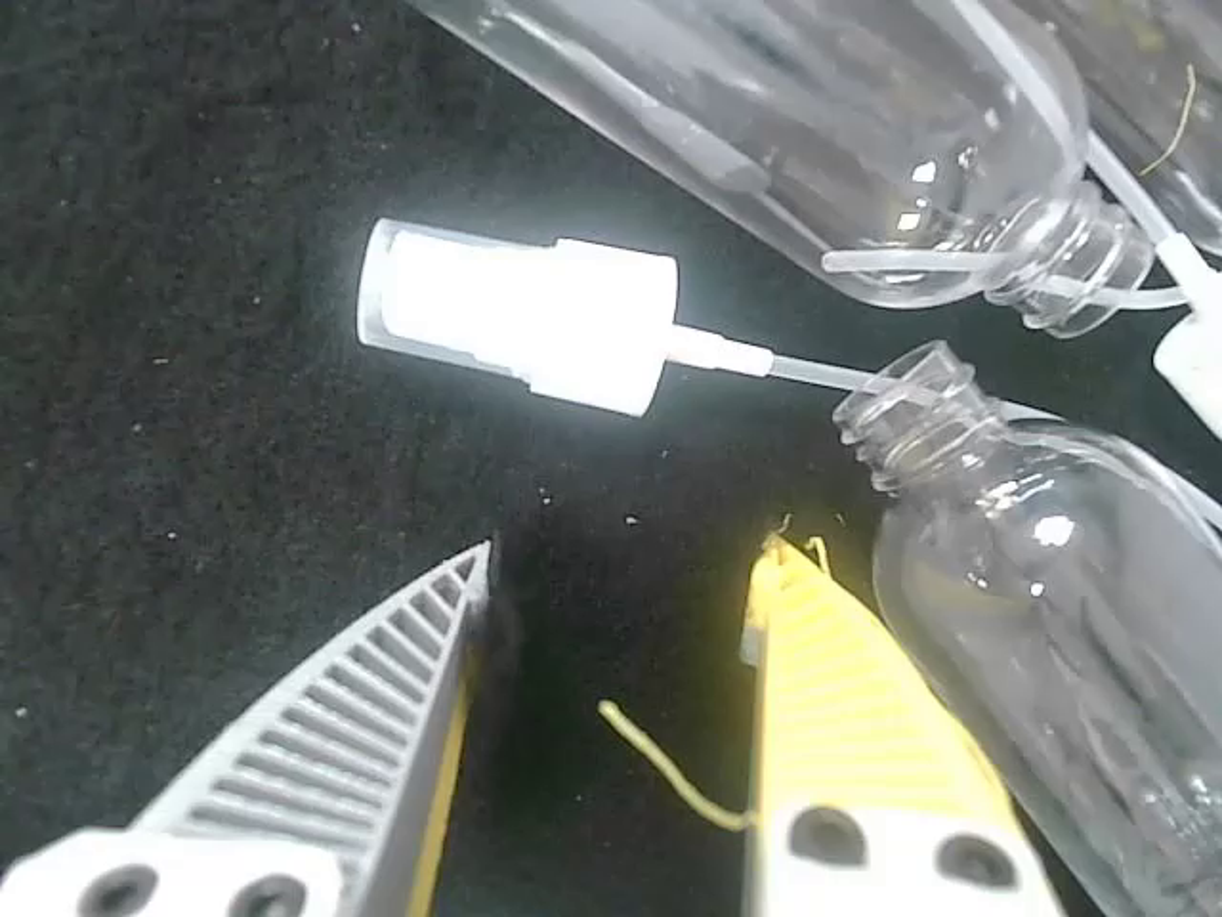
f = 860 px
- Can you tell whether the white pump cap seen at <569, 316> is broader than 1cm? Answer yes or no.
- yes
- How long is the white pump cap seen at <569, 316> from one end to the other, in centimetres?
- 5.0cm
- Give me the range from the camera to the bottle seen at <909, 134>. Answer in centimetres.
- 12.8cm
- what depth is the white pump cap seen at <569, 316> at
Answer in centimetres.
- 13.8cm
